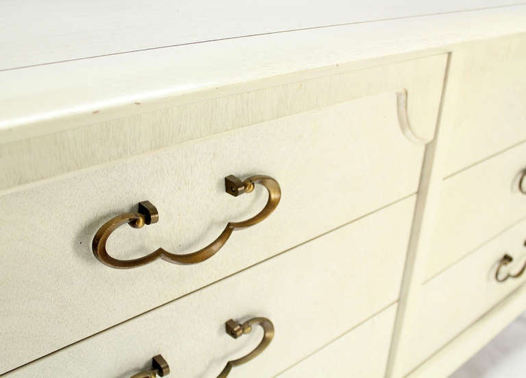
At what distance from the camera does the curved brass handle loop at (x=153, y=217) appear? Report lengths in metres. 0.472 metres
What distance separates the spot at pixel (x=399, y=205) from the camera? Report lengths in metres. 0.655 metres
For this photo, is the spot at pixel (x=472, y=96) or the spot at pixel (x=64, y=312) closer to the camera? The spot at pixel (x=64, y=312)
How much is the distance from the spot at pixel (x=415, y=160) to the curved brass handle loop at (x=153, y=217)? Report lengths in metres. 0.252 metres
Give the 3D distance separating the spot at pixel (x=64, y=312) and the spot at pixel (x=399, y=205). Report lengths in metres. 0.295 metres
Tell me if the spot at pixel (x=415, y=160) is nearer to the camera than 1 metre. Yes
